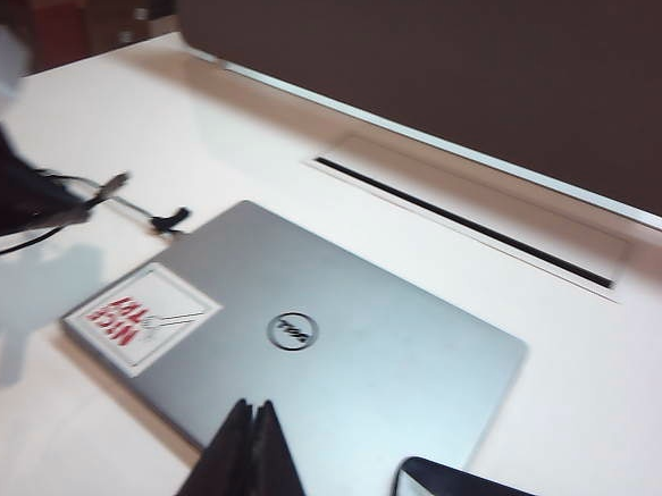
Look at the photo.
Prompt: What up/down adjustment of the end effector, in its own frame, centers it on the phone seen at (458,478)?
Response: Go 22.9 cm down.

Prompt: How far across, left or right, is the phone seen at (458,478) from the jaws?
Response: For the phone seen at (458,478): 10.3 cm right.

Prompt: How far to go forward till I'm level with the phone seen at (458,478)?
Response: 13.5 cm.

